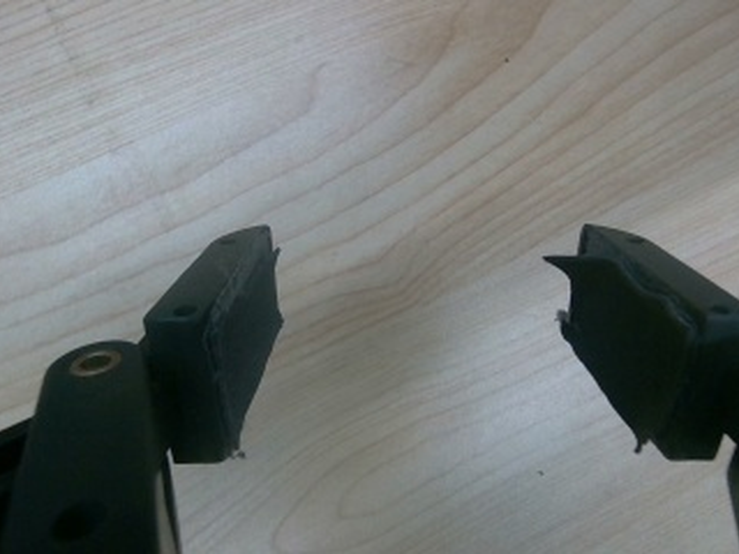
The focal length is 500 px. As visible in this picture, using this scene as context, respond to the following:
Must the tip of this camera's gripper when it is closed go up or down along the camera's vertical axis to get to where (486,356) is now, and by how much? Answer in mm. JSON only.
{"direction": "down", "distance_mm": 30}

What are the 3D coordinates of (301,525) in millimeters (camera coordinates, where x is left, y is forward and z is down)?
(20, 149, 74)

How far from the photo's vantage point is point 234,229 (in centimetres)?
15.8

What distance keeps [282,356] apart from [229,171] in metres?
0.060

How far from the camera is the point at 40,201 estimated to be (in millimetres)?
156

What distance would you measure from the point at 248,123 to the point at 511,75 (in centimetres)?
8.9

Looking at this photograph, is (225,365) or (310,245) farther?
(310,245)

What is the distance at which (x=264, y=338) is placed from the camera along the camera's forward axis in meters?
0.102

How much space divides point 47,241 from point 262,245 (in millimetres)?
92

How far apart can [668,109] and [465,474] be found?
0.141 meters

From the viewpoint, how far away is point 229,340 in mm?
82

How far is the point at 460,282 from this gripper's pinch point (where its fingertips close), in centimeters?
5.6

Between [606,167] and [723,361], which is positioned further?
[606,167]

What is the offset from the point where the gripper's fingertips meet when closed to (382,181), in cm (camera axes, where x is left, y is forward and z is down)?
(0.5, 5.4, -2.6)

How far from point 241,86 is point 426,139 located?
0.204 ft

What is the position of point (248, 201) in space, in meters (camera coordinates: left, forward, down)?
(0.038, 0.159, -0.024)

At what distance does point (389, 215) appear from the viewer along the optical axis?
0.527 ft

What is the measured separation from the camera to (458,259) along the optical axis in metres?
0.160

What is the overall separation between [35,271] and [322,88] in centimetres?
10.4

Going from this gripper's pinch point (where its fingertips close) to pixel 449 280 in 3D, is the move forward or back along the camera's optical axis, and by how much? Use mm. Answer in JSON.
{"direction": "forward", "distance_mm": 52}

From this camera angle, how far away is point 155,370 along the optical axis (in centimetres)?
7.7

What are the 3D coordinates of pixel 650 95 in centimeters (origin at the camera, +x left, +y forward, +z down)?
(-9.8, 16.9, -6.3)

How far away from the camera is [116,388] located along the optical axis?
70mm

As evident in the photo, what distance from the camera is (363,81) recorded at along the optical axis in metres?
0.165

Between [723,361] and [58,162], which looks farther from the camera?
[58,162]
